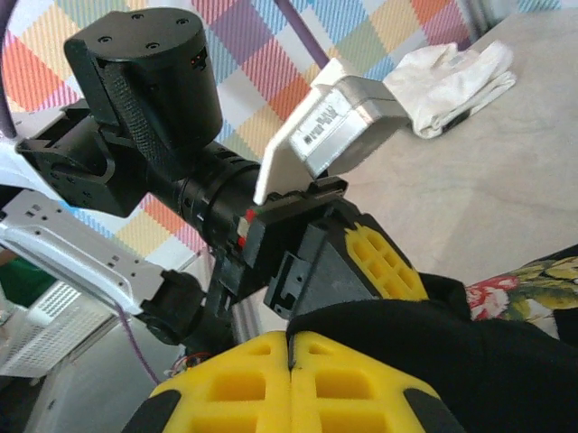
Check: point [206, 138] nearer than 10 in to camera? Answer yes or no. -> yes
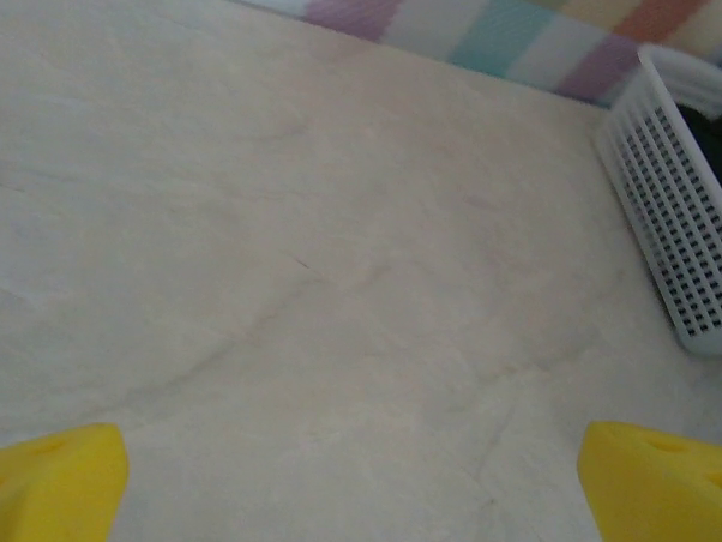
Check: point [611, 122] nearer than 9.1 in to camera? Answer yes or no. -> no
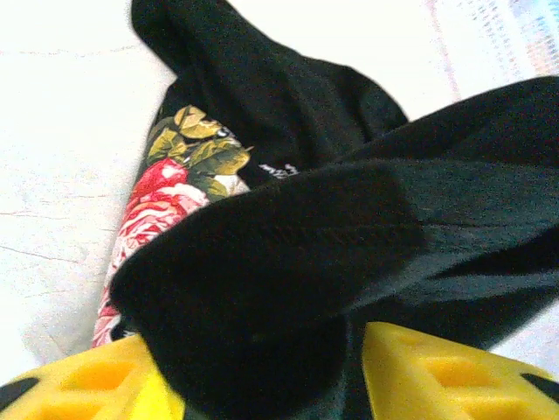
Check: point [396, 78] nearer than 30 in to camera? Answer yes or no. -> yes
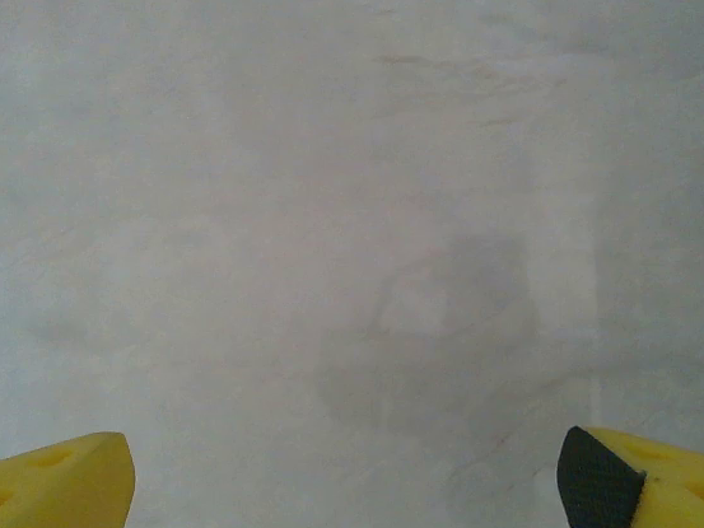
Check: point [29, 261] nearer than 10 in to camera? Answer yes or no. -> yes
